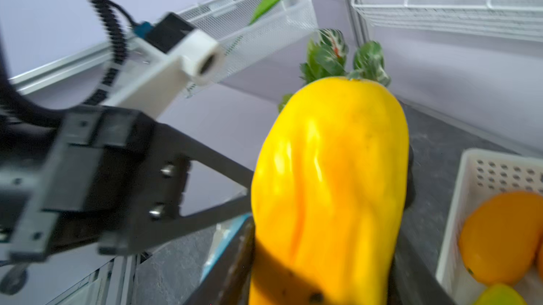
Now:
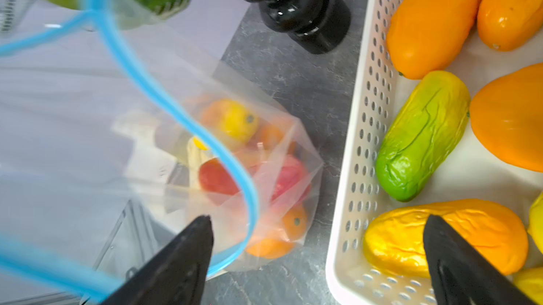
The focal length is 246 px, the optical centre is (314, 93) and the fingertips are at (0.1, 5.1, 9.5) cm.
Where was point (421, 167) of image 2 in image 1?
out of view
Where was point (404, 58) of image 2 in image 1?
[475, 259]
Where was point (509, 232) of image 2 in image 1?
out of view
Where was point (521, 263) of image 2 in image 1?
out of view
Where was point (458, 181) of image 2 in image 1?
out of view
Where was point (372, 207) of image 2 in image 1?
out of view
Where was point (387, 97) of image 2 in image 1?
[452, 287]
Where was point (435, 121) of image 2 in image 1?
out of view
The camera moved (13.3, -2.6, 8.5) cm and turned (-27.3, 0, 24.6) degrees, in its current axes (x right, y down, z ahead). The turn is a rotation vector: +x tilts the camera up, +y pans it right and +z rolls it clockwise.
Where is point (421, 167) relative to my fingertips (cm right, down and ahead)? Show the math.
In image 1: out of view, so can't triangulate
Depth ≈ 21.3 cm
Right of the camera ≈ 9.2 cm
Down from the camera ≈ 6.0 cm
Offset = (right, down, depth) − fingertips = (9.2, 6.0, 21.3) − (0.1, 5.1, 9.5) = (9.1, 0.9, 11.8) cm
Is that point where the fingertips would close? no
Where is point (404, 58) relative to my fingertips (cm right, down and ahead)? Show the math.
In image 1: (475, 259)
Lens distortion: small
With the camera's turn undone = (475, 259) rotated by (27.3, 0, -24.6) degrees = (482, 57)
Disparity in x = 482 − 404 = 78 px
Pixels from centre = 482 − 314 = 168 px
Depth = (focal length × move right − pixels from centre × move ahead) / disparity = (246 × 13.3 − 168 × 8.5) / 78 = (3271.8 − 1428) / 78 = 1843.8 / 78 = 23.6 cm
Right of the camera ≈ 8.6 cm
Down from the camera ≈ -3.1 cm
Offset = (right, down, depth) − fingertips = (8.6, -3.1, 23.6) − (0.1, 5.1, 9.5) = (8.5, -8.2, 14.1) cm
Is that point where the fingertips would close? no
